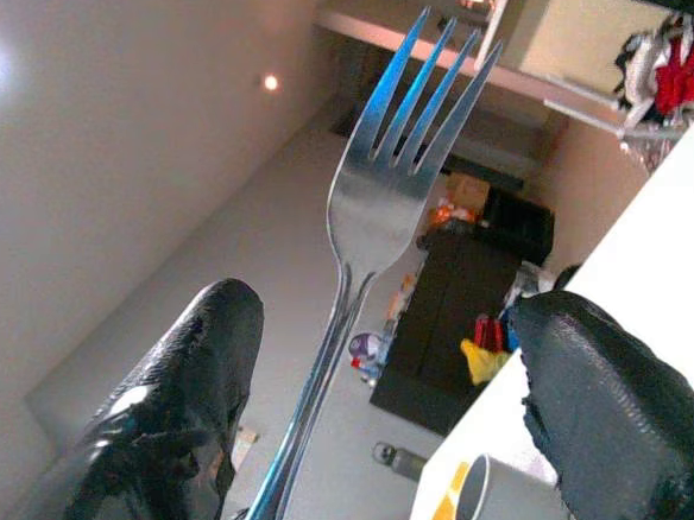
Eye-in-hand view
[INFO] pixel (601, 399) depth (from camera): 7 cm
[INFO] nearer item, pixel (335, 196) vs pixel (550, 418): Pixel (550, 418)
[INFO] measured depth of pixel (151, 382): 6 cm
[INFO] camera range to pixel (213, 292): 9 cm
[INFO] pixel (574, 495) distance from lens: 8 cm
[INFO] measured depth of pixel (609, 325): 7 cm
